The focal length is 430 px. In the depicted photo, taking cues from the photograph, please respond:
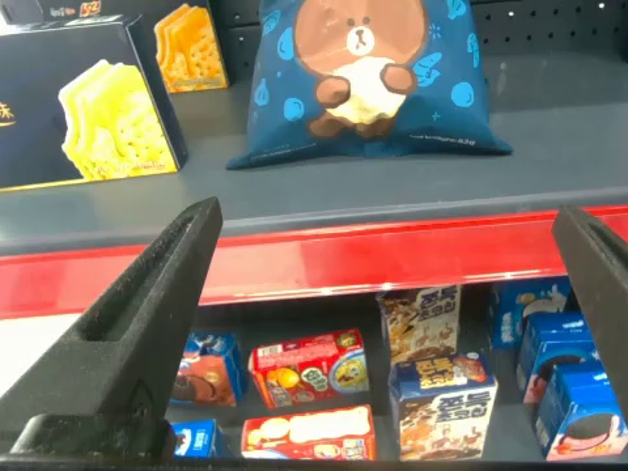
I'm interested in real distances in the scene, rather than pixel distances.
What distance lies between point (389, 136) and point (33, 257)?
236 mm

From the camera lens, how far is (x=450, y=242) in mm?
248

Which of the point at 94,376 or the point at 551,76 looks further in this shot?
the point at 551,76

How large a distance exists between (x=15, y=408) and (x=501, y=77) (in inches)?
18.62

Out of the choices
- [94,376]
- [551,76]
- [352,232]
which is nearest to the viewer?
[94,376]

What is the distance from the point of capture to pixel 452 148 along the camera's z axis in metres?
0.289

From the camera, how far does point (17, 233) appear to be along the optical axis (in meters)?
0.290

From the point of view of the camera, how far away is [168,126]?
319mm

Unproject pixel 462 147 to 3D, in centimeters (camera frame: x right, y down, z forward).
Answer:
(10.1, -6.0, 28.5)

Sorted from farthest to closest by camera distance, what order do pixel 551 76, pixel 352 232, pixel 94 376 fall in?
pixel 551 76 → pixel 352 232 → pixel 94 376

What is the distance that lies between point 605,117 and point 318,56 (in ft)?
0.812

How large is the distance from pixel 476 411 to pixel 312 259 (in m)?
0.332

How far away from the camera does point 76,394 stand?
0.070 meters

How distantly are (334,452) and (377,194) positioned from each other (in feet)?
1.145

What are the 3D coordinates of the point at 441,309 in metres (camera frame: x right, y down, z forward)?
(0.157, 0.091, 0.515)

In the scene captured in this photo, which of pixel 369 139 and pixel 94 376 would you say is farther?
pixel 369 139

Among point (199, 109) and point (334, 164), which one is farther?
point (199, 109)

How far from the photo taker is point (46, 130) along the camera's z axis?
311 mm

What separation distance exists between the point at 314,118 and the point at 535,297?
0.403 m

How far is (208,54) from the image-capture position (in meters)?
0.445

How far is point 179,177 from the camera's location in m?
0.325

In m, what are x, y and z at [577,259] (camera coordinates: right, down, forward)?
(0.069, 0.006, 0.107)

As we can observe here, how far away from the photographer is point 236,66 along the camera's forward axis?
1.554 feet
